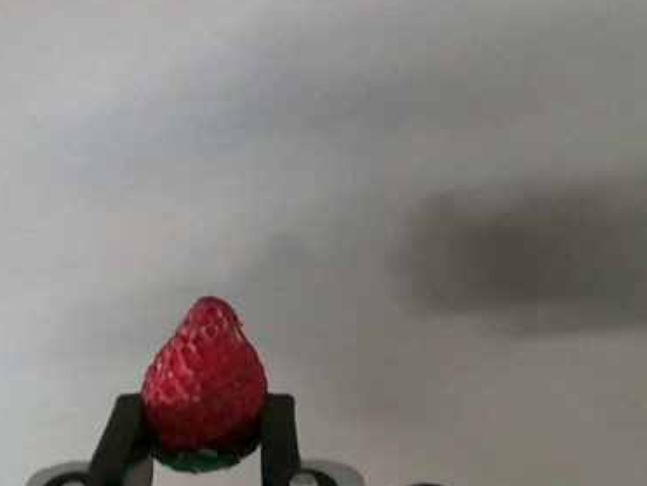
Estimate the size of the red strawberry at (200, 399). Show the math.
Real span ≈ 3.3 cm
Edges: (178, 454), (235, 313)
Span in pixels = √((235 - 178)² + (454 - 313)²) = 152 px
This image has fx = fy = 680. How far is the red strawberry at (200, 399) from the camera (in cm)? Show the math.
Depth = focal length · real span / span in pixels = 680 · 3.3 / 152 = 14.8 cm
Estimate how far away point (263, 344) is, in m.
0.25
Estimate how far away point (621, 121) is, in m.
0.17
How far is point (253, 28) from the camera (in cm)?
21.0
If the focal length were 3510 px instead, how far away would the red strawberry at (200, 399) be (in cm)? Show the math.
Depth = focal length · real span / span in pixels = 3510 · 3.3 / 152 = 76.2 cm
